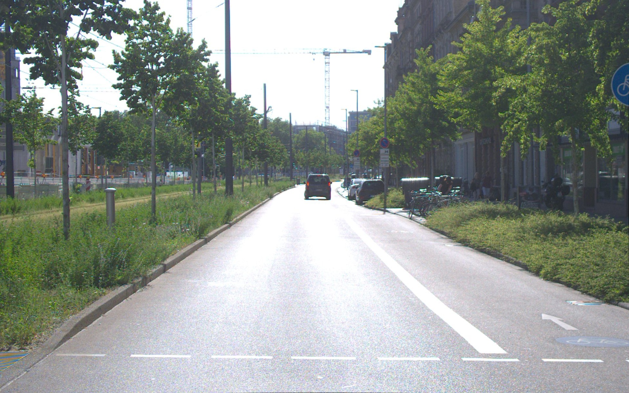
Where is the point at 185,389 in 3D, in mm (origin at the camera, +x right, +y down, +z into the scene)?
(-920, 1417, 8111)

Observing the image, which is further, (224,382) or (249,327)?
(249,327)

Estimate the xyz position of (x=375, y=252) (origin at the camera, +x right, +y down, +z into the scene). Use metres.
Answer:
(1.34, 1.27, 23.64)

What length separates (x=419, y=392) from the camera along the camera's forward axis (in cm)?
811

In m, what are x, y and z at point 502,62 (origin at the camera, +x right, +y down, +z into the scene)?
(6.06, -4.13, 35.90)

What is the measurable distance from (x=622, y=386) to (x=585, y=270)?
8.58 metres

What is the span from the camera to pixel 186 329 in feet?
37.6

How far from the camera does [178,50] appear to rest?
85.6 feet

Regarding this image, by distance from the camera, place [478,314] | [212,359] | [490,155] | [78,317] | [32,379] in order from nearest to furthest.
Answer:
[32,379], [212,359], [78,317], [478,314], [490,155]

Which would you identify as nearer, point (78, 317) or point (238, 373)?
point (238, 373)

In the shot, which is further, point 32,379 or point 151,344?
point 151,344

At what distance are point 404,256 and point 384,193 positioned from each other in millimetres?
42432

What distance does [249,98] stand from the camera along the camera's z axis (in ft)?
184

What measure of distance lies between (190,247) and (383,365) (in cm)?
1290

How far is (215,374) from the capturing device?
8.81 metres

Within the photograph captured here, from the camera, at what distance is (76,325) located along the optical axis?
1087 centimetres

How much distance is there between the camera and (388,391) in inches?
321

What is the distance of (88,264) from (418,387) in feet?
21.9

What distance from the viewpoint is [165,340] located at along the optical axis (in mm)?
10531

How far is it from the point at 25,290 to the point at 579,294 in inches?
306

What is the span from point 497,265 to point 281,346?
38.0ft

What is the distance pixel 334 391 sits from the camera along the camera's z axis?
27.0ft

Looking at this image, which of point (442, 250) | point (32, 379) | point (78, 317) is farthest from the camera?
point (442, 250)
